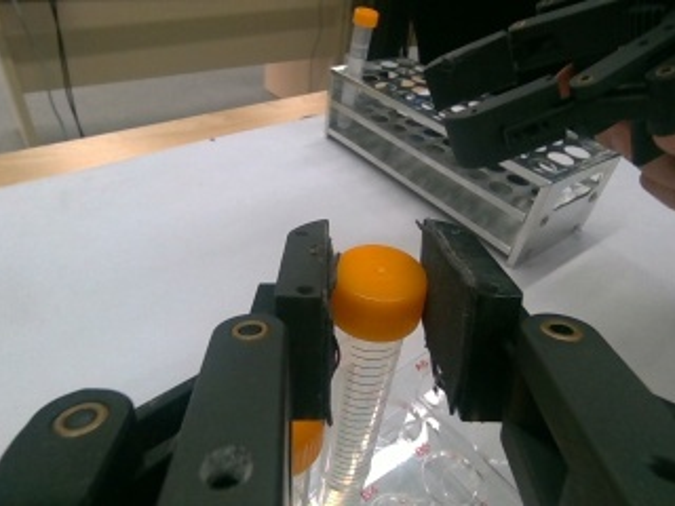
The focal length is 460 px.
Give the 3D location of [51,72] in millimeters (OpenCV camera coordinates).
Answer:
(-841, -531, 1318)

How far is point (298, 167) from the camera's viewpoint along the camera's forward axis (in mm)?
431

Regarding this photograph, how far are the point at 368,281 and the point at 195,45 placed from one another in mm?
1658

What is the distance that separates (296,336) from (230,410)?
2.4cm

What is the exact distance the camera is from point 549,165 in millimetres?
320

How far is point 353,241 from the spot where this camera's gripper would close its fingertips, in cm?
24.1

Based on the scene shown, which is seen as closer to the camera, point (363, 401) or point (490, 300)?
point (490, 300)

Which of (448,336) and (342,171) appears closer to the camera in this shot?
(448,336)

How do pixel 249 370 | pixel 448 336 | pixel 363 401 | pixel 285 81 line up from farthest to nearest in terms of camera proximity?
pixel 285 81 > pixel 363 401 > pixel 448 336 > pixel 249 370

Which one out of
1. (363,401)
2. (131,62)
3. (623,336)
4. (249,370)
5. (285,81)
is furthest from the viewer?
(285,81)

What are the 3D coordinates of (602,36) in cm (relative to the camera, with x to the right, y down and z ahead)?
(11.2, -9.2, 19.5)

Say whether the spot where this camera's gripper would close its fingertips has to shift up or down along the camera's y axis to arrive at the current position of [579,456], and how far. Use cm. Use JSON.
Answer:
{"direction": "down", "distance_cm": 2.1}

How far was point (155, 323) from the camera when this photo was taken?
27.0cm

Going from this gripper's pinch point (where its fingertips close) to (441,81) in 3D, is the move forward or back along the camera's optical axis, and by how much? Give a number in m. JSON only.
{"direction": "forward", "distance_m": 0.108}

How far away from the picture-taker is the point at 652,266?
0.364 meters

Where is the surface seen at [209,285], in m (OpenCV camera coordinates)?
(-0.084, 0.021, 0.299)

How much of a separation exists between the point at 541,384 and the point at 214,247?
292mm

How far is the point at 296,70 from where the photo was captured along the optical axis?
2080 mm

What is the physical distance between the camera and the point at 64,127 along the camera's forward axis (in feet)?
4.779

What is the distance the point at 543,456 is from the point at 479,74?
7.52 inches

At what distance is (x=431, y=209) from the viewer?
0.395m

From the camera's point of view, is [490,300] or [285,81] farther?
[285,81]

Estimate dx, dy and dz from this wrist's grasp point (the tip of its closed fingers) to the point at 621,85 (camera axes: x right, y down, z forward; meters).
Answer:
(0.084, -0.056, 0.037)

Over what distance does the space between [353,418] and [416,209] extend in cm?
29.8

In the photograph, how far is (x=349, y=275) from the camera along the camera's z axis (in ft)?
0.301

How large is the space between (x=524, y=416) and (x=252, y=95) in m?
2.509

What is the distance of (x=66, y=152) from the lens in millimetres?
449
